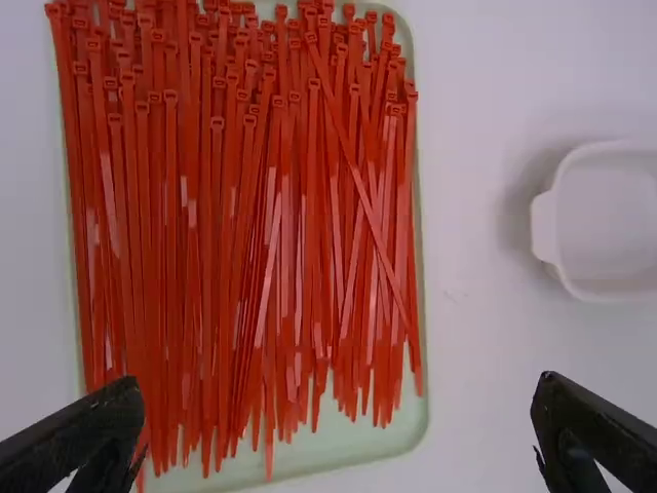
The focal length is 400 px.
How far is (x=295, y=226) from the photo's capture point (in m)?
0.311

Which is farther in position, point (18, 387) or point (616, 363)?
point (616, 363)

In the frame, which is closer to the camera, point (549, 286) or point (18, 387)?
point (18, 387)

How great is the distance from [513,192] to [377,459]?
27.0 cm

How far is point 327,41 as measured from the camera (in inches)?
12.12

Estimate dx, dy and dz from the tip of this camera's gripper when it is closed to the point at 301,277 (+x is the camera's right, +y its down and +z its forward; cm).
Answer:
(-2.9, -1.3, 21.9)

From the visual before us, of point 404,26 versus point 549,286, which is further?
point 549,286

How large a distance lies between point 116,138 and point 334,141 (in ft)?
0.507

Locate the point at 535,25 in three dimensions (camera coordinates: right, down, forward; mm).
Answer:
(190, -216, 381)

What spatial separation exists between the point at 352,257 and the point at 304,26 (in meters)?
0.184

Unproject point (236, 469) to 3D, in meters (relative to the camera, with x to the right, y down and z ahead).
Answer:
(-0.078, 0.169, 0.307)

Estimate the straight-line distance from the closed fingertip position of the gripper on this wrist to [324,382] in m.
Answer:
0.241

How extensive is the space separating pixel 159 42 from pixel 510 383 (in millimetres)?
406

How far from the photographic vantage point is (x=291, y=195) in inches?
12.09

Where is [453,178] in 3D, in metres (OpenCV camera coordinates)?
(0.103, -0.065, 0.358)

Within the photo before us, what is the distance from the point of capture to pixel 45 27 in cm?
26.6

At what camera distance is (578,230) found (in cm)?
39.4

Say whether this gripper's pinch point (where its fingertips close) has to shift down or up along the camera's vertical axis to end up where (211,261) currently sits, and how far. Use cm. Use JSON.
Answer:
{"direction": "up", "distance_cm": 2.6}

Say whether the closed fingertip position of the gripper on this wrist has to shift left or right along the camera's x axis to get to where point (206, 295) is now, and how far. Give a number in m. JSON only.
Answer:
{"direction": "left", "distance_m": 0.095}

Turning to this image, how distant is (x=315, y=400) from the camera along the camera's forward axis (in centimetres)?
32.3

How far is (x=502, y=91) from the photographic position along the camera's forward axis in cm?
37.1

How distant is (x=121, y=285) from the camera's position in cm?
27.6

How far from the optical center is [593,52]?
0.401 metres

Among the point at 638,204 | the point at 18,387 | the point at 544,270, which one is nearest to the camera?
the point at 18,387

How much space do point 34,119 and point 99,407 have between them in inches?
10.71

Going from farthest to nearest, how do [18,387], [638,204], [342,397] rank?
1. [638,204]
2. [342,397]
3. [18,387]

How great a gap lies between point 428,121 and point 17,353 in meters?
0.355
